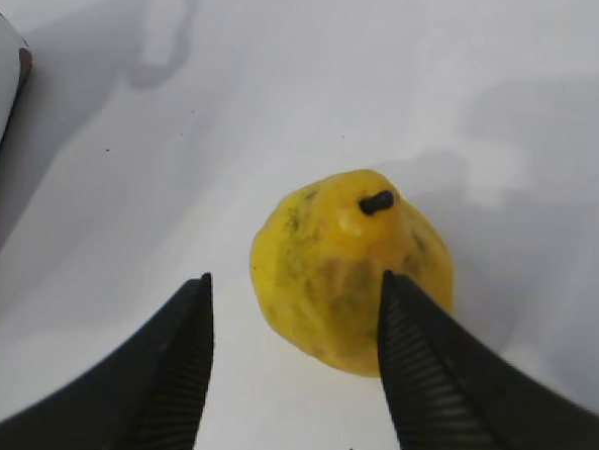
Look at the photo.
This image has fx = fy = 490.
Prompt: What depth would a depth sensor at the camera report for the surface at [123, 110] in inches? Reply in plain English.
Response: That's 12.5 inches.

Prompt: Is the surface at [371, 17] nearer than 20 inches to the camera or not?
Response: Yes.

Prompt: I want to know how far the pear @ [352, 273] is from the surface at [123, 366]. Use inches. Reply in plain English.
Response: ~3.1 inches

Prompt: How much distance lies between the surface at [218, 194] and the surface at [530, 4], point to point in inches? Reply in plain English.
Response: Just about 8.4 inches.

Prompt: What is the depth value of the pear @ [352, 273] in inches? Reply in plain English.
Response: Approximately 5.7 inches.

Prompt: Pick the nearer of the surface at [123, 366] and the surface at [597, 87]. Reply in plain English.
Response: The surface at [123, 366], by the look of it.

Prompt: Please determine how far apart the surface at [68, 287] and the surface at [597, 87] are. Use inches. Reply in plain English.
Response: About 11.2 inches, straight-line.

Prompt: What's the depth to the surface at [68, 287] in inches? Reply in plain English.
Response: Depth: 10.0 inches.

